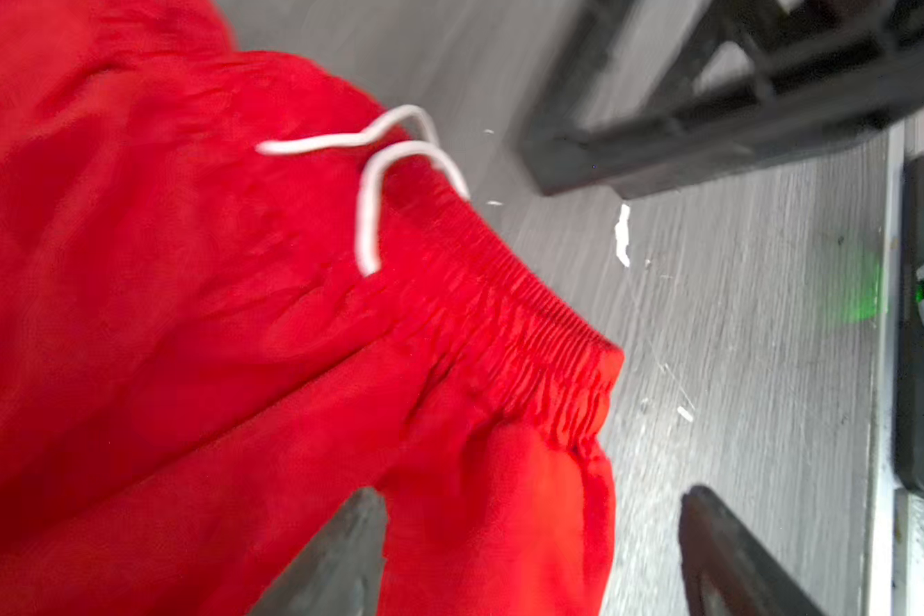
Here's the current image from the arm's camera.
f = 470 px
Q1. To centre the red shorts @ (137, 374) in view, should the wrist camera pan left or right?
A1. Left

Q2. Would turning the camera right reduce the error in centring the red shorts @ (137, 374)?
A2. No

